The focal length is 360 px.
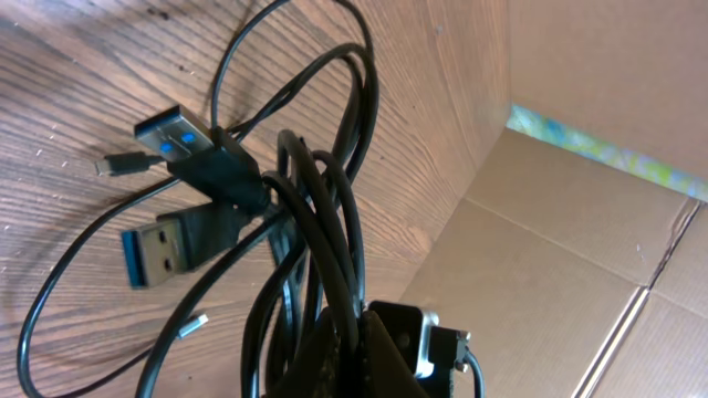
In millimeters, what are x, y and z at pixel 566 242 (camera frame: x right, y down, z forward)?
(486, 99, 820)

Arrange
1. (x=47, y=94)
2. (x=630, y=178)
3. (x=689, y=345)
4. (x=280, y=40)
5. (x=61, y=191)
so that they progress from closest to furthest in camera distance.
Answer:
(x=47, y=94) < (x=61, y=191) < (x=280, y=40) < (x=689, y=345) < (x=630, y=178)

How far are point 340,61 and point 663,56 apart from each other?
1.552 ft

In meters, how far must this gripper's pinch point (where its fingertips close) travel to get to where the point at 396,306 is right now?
0.14

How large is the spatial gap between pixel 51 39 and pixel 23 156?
0.06m

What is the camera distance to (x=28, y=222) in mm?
195

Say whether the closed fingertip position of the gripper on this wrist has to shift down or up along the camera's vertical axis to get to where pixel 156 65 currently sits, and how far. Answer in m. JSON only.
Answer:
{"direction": "up", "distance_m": 0.111}

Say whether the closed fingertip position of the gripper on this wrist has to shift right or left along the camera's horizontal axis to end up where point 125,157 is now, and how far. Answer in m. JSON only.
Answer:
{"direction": "left", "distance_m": 0.139}

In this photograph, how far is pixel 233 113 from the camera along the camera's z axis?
264 millimetres

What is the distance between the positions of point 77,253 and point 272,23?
0.20 m

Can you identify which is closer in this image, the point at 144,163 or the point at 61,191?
the point at 61,191

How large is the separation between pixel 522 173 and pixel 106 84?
2.931 ft

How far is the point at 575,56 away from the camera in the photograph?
585 millimetres

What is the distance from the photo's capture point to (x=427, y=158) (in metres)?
0.61

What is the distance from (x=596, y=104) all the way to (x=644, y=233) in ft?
1.04

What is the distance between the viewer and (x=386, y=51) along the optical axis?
14.64 inches

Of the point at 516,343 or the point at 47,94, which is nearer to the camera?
the point at 47,94

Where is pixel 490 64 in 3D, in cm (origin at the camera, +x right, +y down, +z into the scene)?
(23.7, -23.6, 62.6)

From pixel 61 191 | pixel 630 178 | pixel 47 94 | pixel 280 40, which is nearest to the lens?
pixel 47 94

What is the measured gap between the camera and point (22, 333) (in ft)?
0.71

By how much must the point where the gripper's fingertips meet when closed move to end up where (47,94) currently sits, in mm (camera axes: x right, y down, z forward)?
(-150, -85, 79)

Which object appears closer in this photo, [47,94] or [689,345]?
[47,94]

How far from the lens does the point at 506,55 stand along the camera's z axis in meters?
0.66

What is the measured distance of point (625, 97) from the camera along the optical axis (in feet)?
2.01

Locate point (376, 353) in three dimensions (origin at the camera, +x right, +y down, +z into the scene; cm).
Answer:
(0.4, 2.9, 6.8)

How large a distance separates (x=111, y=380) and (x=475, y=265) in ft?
2.54

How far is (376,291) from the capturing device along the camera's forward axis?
2.430ft
